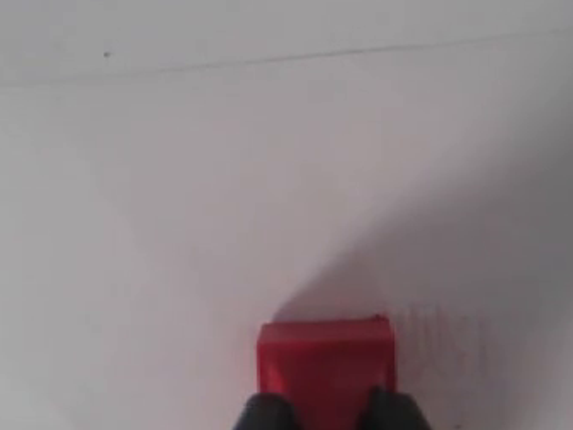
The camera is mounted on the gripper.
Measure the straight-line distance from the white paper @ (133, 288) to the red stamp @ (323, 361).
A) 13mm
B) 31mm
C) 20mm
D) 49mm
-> B
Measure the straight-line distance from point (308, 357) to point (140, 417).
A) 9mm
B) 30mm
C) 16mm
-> B
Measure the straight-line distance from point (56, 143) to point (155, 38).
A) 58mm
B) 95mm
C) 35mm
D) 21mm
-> D
